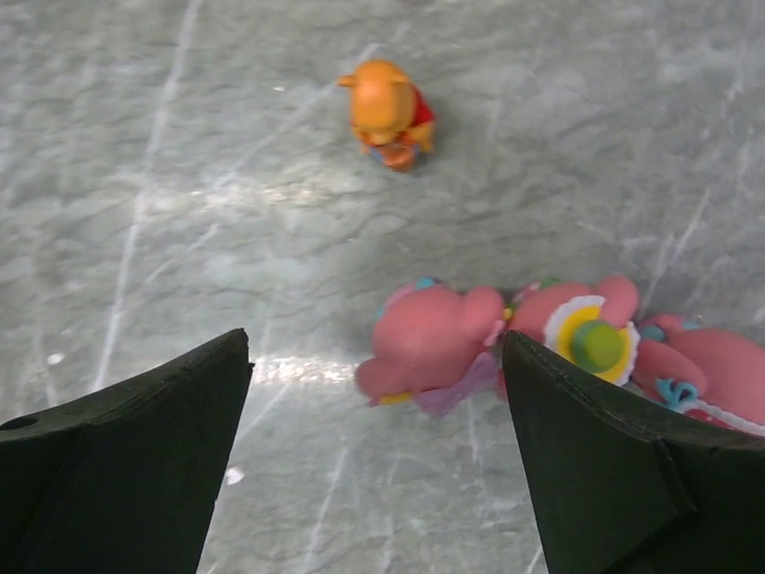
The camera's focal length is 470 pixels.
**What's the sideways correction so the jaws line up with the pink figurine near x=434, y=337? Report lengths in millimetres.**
20 mm to the right

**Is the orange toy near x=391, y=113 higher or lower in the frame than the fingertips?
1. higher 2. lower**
1

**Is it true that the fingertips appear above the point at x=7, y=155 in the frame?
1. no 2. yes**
1

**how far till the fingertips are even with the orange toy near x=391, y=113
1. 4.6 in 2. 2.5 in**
2

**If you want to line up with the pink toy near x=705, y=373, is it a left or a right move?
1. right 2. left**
1

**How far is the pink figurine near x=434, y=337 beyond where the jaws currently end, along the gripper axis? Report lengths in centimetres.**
0.6 cm

